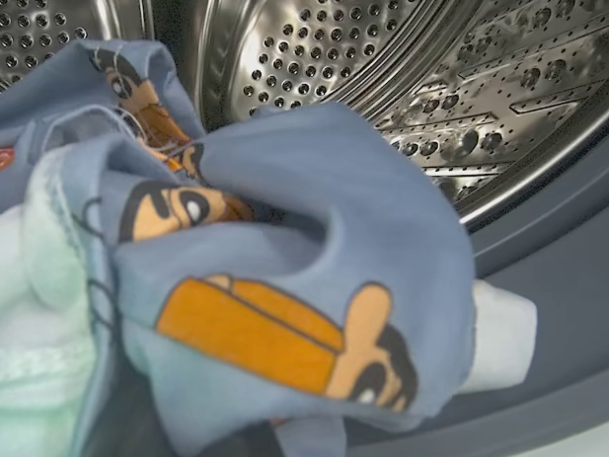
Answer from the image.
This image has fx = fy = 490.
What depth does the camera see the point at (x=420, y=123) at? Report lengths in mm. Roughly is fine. 395 mm
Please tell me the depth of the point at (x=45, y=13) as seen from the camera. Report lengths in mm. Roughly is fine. 336 mm
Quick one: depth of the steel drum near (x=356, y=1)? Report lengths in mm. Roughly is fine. 396 mm
